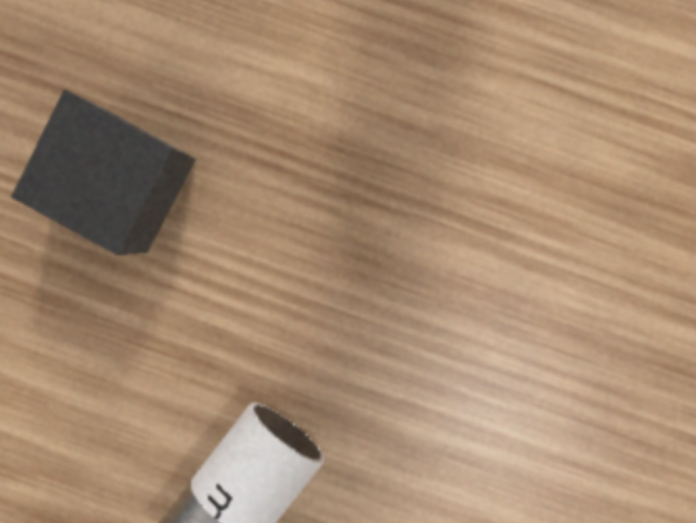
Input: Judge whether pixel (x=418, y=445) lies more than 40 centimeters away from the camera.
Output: No.
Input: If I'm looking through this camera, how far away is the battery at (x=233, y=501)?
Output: Around 27.4 centimeters.
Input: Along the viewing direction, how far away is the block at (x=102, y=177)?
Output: Around 26.5 centimeters.
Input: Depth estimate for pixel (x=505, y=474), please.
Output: Around 30.5 centimeters.
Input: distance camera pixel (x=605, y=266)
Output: Around 30.2 centimeters.
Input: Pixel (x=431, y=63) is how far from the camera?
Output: Around 30.1 centimeters.
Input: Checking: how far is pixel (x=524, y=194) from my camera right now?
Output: Around 30.2 centimeters.
